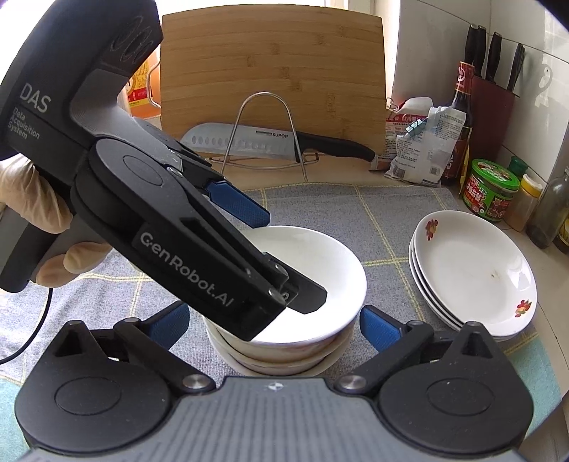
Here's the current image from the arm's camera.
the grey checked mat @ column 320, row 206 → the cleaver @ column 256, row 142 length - 13.3 centimeters
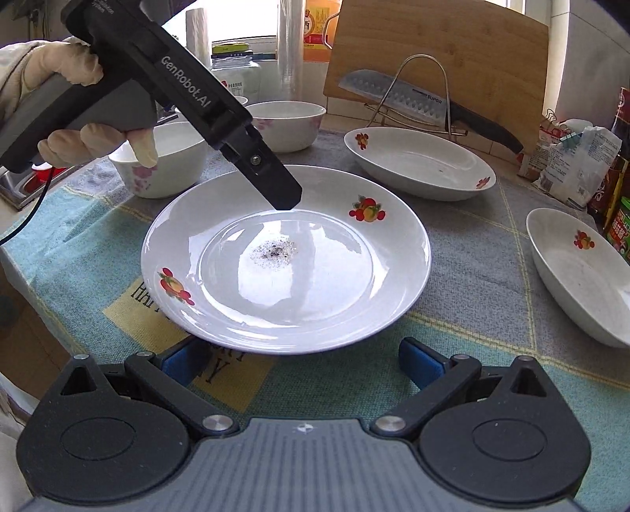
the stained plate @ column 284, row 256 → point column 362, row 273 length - 5.3 centimeters
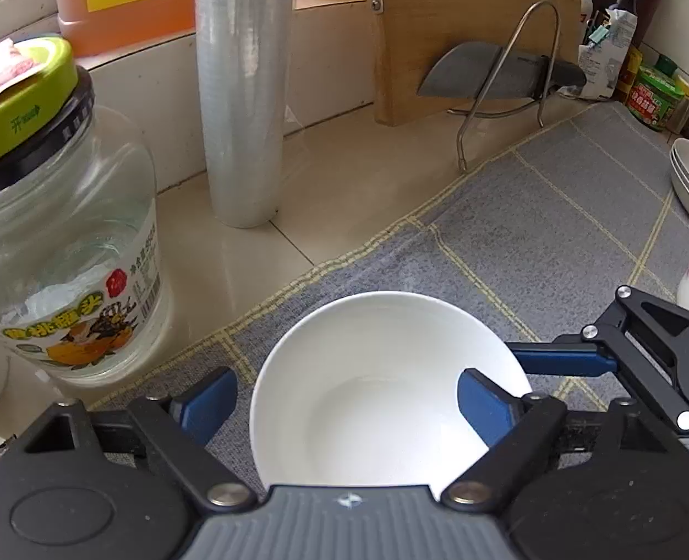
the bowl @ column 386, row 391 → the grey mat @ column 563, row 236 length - 20.4 centimeters
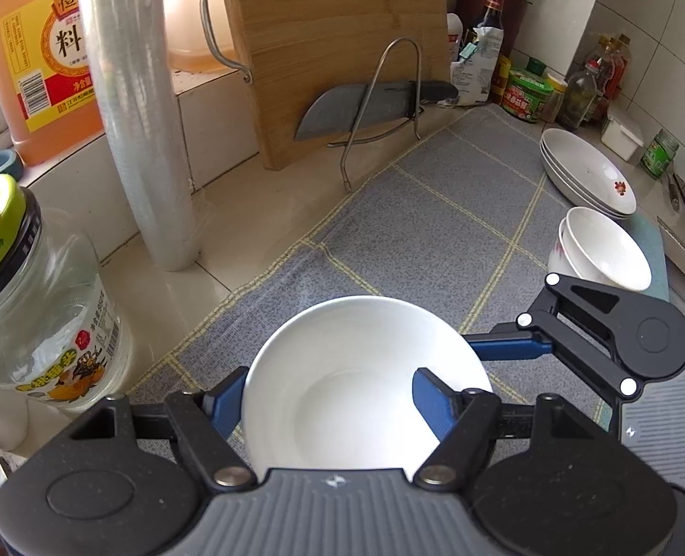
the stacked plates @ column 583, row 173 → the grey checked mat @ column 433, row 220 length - 33.2 centimeters
